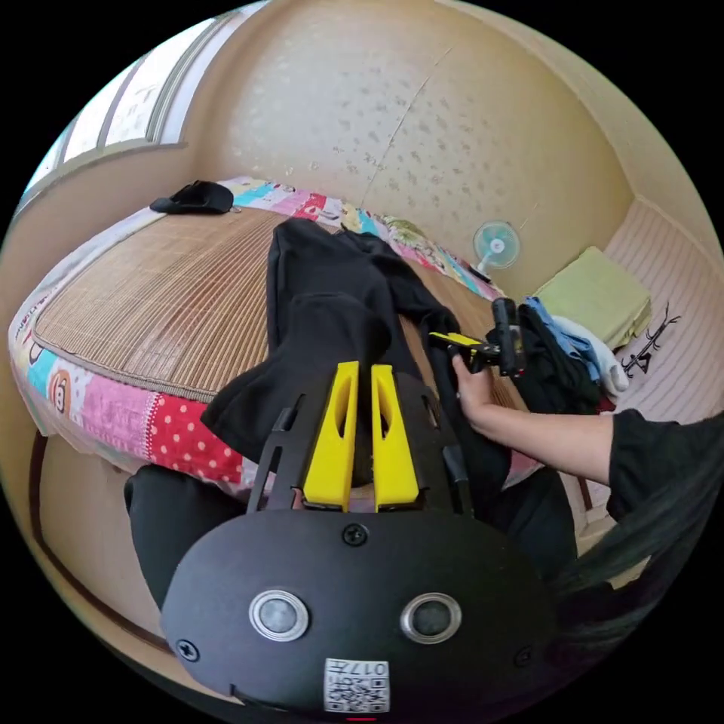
Operator: Give the 3D distance separating pixel (470, 387) and pixel (191, 425).
Robot: 42.1 cm
Operator: Give the 3D distance separating pixel (249, 255) and pixel (357, 204).
Robot: 124.1 cm
Operator: Give the 3D distance separating pixel (274, 447) and pixel (413, 305).
Robot: 45.6 cm
Operator: Camera-to-pixel (191, 425) range?
Robot: 17.1 cm
Operator: Find the distance between pixel (249, 255) and the camera.
Robot: 40.6 cm
Operator: Please identify which of pixel (470, 387) and pixel (357, 204) is nearest the camera.
Robot: pixel (470, 387)
Operator: Give the depth of pixel (413, 305) relative to the camera.
Robot: 46.9 cm
